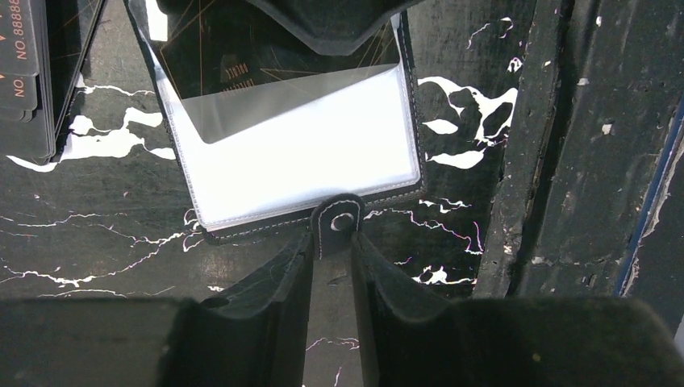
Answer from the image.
[INFO] gripper tip distance to the card holder near <293, 139>: 4.4 cm
[INFO] the thin card near <18, 85> sideways distance from gripper: Left: 10.4 cm
[INFO] gripper advance to level with the thin card near <18, 85>: 2.0 cm
